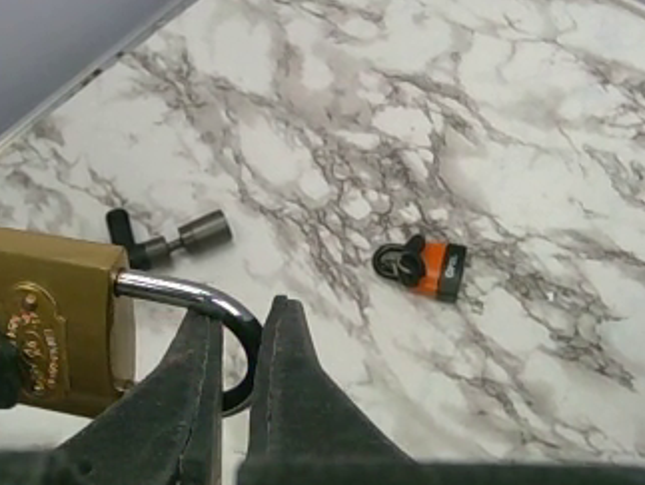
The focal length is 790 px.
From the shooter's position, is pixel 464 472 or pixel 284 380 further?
pixel 284 380

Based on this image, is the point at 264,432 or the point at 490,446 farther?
the point at 490,446

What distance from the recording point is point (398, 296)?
63.5cm

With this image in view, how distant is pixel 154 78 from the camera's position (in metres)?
0.75

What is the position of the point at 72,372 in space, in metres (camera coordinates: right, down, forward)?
(-0.045, 0.023, 0.139)

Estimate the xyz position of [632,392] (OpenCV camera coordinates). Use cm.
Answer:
(22.7, 11.0, 59.2)

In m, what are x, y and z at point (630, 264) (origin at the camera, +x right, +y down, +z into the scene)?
(0.246, 0.017, 0.642)

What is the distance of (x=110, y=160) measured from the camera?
0.71 m

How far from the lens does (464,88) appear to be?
2.406 feet

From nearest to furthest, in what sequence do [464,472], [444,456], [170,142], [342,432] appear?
1. [464,472]
2. [342,432]
3. [444,456]
4. [170,142]

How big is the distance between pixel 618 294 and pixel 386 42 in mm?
320

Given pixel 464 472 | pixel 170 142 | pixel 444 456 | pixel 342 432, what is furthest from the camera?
pixel 170 142

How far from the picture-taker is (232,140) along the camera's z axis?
2.346ft

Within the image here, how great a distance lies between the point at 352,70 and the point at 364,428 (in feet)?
2.25

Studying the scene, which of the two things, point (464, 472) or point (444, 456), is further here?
point (444, 456)

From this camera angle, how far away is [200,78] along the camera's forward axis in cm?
75.1

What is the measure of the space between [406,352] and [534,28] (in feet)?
1.18

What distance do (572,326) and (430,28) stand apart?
32.6 cm

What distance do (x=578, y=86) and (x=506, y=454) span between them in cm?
35.0

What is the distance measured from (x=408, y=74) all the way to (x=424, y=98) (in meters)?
0.03

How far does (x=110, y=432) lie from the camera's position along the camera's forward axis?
85 millimetres

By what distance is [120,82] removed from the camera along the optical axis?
75.4cm

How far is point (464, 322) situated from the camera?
623mm
